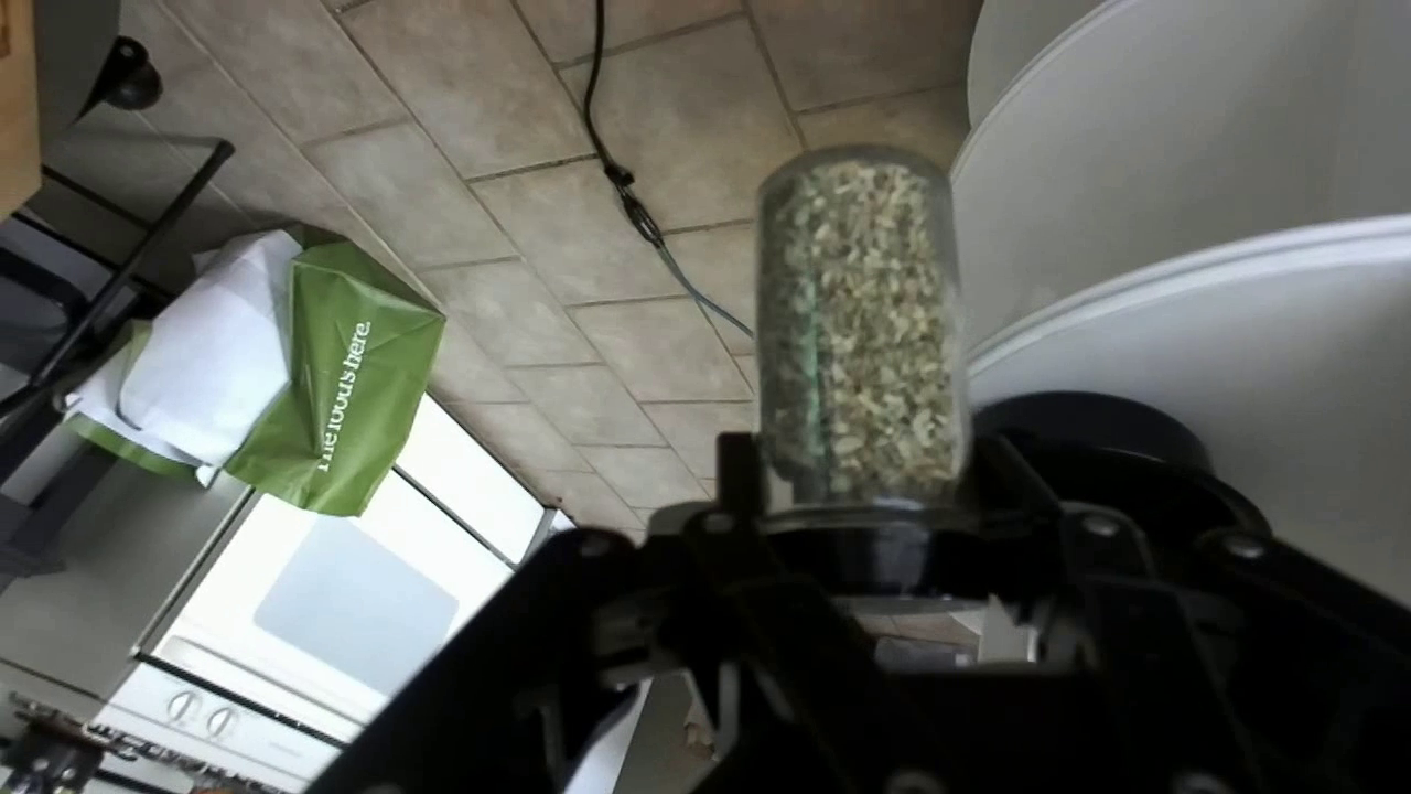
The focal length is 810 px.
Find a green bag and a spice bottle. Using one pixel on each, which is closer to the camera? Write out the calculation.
Green bag: at (342, 386), depth ≈ 159.5 cm
Spice bottle: at (864, 331), depth ≈ 14.0 cm
Comparison: 14.0 < 159.5
Closer to the camera: spice bottle
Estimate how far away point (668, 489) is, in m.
2.165
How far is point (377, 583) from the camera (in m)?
1.944
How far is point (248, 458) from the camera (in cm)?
147.9
